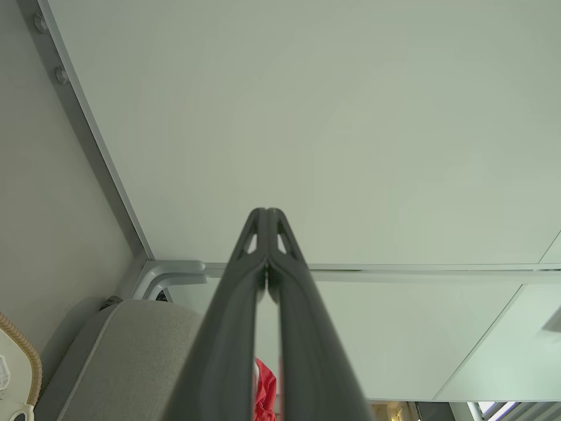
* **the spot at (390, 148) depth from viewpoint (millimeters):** 612
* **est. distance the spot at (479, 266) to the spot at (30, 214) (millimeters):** 1071
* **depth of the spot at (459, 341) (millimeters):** 1017
